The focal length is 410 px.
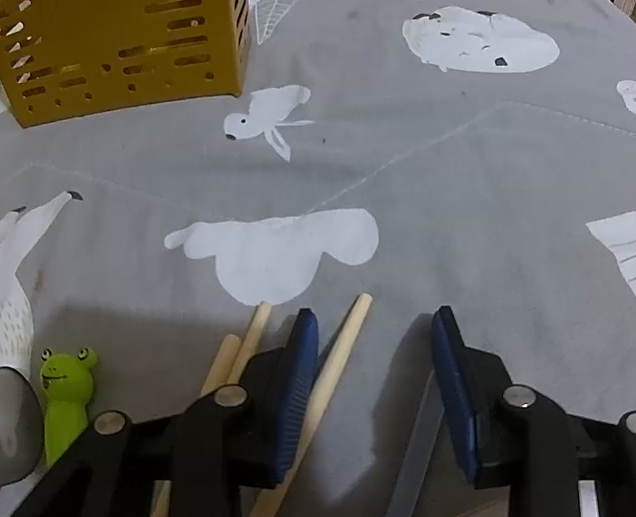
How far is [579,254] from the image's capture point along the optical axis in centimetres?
13.8

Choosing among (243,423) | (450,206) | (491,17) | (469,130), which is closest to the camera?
(243,423)

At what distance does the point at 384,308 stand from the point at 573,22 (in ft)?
1.023

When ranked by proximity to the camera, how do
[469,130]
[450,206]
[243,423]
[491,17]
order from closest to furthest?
1. [243,423]
2. [450,206]
3. [469,130]
4. [491,17]

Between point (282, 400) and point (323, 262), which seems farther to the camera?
point (323, 262)

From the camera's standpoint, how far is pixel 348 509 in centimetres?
9.9

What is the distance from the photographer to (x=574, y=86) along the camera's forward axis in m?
0.202

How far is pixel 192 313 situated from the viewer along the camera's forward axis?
13.5 cm

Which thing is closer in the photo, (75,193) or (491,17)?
(75,193)

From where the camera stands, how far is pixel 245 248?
0.148m

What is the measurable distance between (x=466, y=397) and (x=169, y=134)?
0.569 feet

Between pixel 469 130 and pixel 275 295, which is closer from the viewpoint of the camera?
pixel 275 295

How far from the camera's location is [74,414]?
0.107 meters

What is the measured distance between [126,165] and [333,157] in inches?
3.82

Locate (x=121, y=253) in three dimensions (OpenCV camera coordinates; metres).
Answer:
(-0.077, 0.000, 0.148)

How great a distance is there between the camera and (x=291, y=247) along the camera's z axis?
0.147 meters

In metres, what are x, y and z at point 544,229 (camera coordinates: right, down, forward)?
(0.089, -0.010, 0.145)

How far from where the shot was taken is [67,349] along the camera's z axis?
12.7cm

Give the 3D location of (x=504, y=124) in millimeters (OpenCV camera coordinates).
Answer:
(91, -65, 181)

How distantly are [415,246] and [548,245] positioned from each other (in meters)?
0.053

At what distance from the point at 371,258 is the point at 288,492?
0.082 metres

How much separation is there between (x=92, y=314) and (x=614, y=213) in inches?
8.46

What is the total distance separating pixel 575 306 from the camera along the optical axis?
0.126 metres
